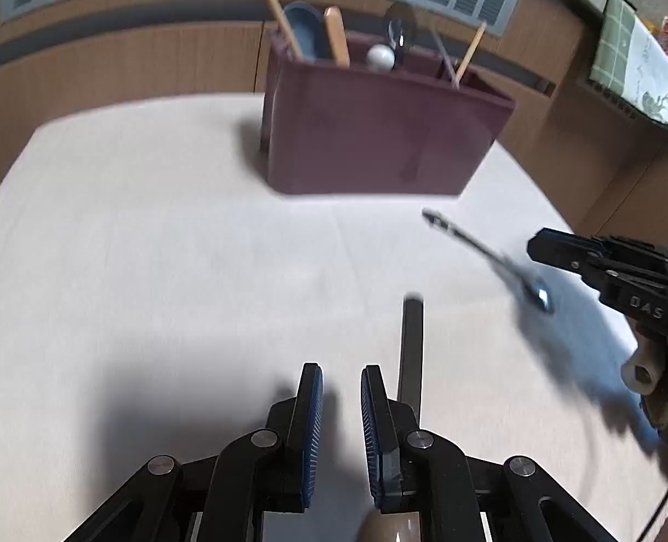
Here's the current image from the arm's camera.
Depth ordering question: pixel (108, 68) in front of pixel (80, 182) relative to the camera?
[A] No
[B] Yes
A
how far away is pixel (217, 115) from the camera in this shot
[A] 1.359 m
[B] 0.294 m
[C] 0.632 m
B
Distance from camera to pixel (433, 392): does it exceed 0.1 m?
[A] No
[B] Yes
B
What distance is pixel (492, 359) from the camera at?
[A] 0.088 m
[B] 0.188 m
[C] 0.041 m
B
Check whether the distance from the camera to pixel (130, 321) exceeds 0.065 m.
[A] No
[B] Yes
B
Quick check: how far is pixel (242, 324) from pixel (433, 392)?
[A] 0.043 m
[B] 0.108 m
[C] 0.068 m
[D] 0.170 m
B
